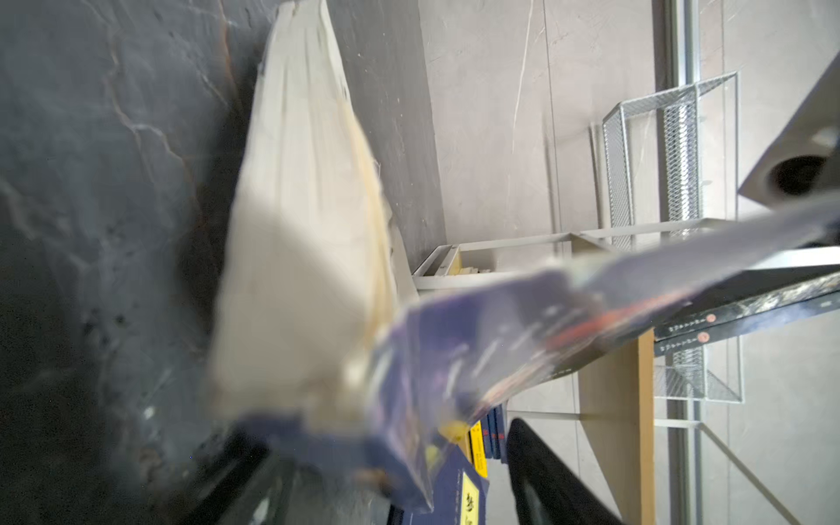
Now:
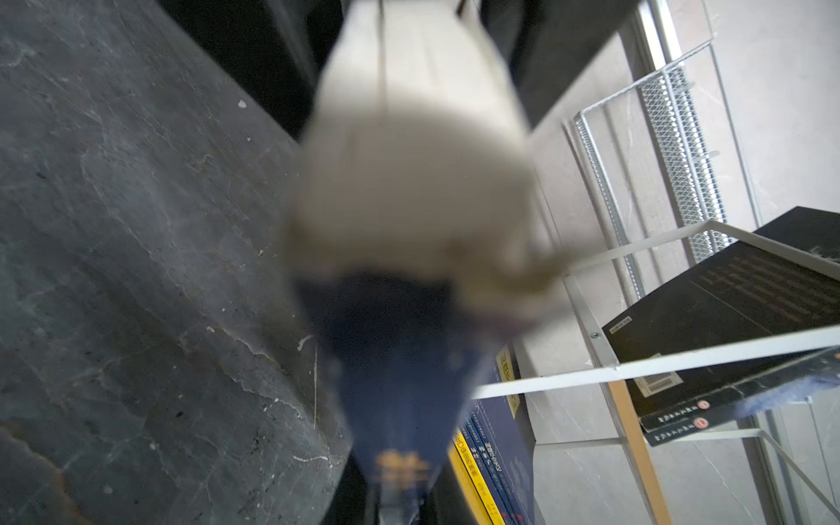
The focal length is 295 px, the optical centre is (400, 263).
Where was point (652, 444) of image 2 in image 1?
[657, 354]
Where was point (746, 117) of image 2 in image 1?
[733, 163]
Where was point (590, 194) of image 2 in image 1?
[597, 196]
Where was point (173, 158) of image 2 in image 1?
out of view
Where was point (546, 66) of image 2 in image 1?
moved
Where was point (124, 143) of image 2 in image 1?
out of view
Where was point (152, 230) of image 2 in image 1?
out of view
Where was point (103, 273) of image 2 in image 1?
out of view
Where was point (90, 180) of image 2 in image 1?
out of view
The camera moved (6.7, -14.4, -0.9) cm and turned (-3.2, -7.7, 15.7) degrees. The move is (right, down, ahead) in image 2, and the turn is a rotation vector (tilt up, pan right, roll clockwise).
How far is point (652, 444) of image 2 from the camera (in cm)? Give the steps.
In image 1: (657, 354)
Lens distortion: small, but non-square pixels can throw off triangulation
Depth by eye ≈ 23.6 cm
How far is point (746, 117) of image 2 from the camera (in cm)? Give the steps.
In image 1: (733, 163)
Lens distortion: small, but non-square pixels can throw off triangulation
Depth by eye ≈ 41.0 cm
